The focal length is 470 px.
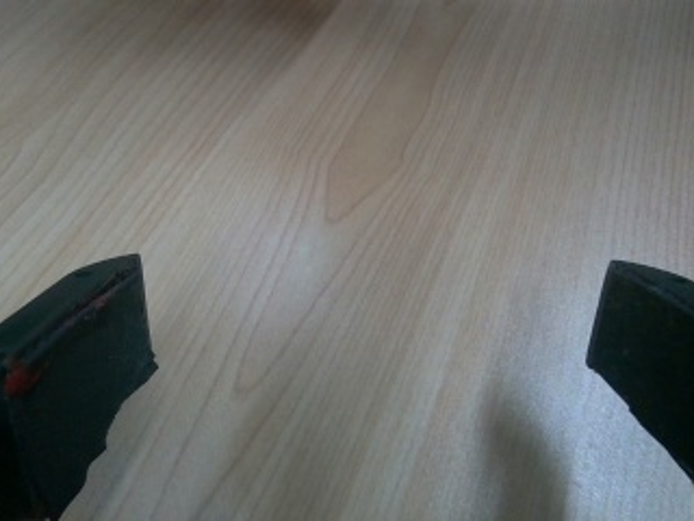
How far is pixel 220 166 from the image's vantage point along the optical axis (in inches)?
6.58

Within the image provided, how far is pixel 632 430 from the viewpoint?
0.375 feet

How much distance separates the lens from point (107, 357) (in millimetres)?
77

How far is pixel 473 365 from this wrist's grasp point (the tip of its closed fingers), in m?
0.036

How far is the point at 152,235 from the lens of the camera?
0.500 ft

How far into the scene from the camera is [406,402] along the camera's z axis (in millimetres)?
120

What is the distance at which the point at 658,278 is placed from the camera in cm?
8.2

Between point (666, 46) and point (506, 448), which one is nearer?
point (506, 448)

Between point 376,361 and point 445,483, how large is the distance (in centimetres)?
3.3

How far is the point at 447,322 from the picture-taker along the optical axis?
0.131 m

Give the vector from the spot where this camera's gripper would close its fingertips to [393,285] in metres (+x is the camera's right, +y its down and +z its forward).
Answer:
(0.009, 0.000, 0.024)

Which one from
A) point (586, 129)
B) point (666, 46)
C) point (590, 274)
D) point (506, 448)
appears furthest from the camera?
point (666, 46)

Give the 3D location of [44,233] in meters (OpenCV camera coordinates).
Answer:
(-0.103, -0.009, 0.155)

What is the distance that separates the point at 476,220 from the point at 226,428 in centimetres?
9.4

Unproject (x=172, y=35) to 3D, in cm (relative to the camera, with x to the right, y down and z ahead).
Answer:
(-8.1, -10.4, 21.4)

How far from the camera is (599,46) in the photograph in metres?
0.189

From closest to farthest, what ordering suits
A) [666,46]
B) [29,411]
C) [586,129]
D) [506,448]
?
[29,411] < [506,448] < [586,129] < [666,46]

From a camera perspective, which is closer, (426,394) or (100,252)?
(426,394)

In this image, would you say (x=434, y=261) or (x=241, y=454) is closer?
(x=241, y=454)

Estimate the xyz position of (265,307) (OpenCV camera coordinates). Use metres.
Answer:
(-0.024, 0.014, 0.136)

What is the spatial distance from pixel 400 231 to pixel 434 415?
0.185 feet

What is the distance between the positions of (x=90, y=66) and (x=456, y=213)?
0.575 feet

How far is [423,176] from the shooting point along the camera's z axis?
159 millimetres

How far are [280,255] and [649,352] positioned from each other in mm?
98

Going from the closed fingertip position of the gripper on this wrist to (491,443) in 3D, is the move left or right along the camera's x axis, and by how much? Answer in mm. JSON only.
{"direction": "right", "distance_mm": 30}

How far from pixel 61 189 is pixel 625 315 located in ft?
0.580

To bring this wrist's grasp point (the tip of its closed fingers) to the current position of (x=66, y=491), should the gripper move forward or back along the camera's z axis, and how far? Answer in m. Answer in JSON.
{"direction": "back", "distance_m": 0.047}
